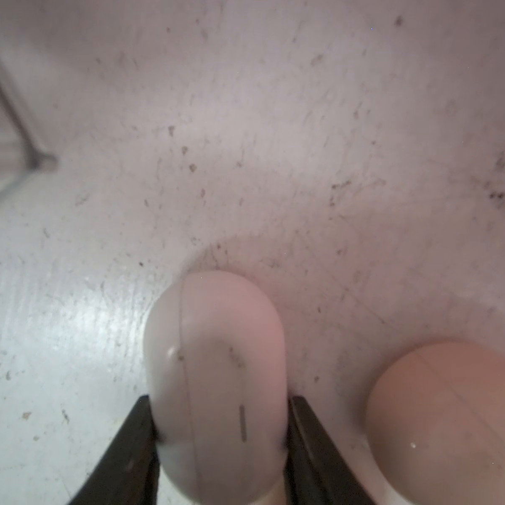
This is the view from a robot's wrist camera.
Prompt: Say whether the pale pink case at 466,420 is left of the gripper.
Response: no

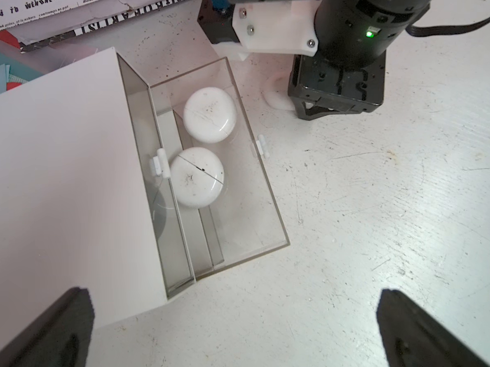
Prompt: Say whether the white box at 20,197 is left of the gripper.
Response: yes

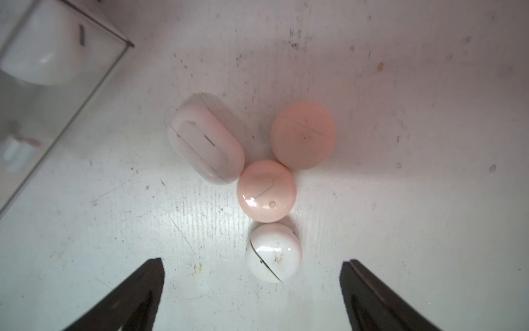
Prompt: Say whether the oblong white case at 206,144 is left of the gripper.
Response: yes

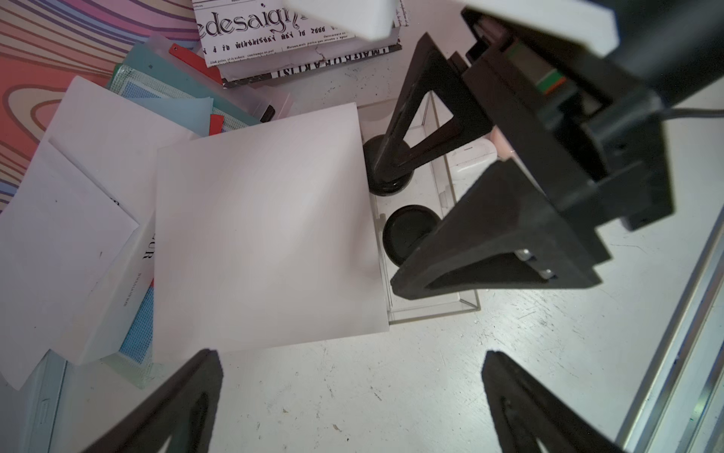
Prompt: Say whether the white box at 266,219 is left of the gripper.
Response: yes

